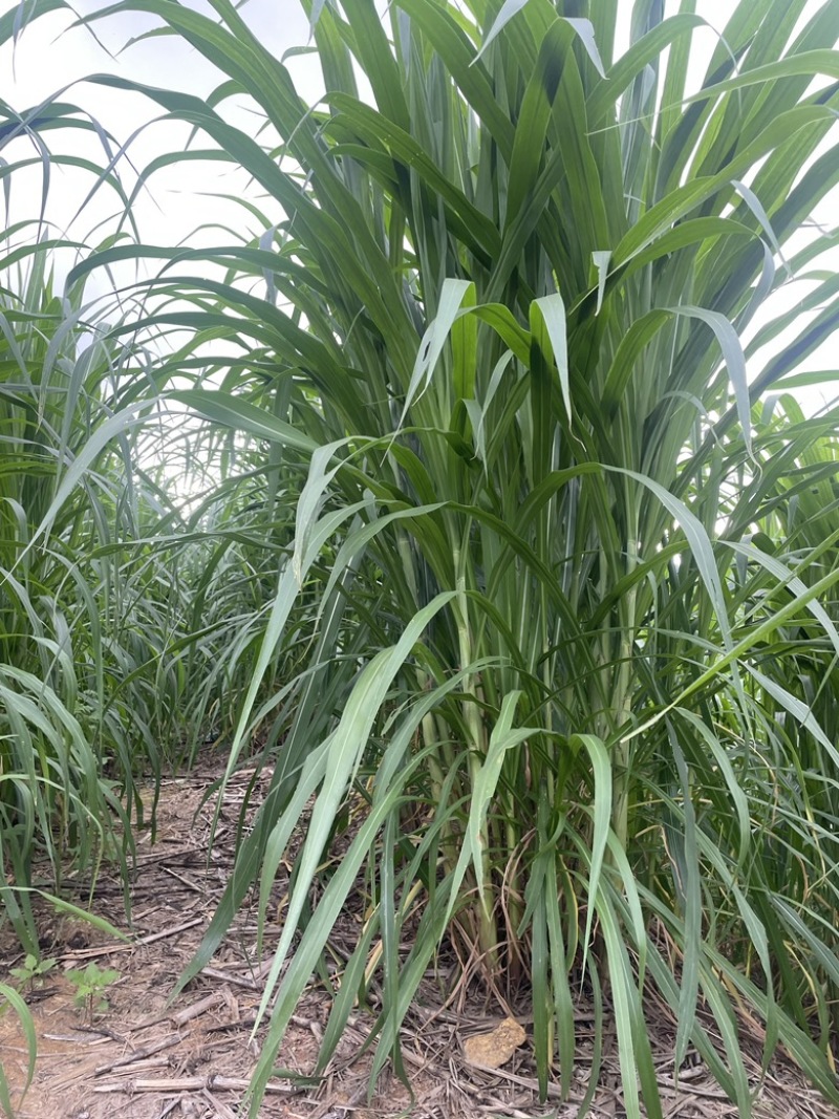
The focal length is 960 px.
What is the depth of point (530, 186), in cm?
143.2
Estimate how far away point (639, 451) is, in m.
1.611
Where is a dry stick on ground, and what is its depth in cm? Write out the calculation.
Location: (194, 1085)
Endpoints: (95, 1085), (299, 1090)
Size in pixels = sqrt((299 - 95)^2 + (1090 - 1085)^2) = 204 px
True size ≈ 32.0 cm
Distance = focal length * true size / size in pixels = 960 * 32.0 / 204 = 150.6 cm
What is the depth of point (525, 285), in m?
1.590
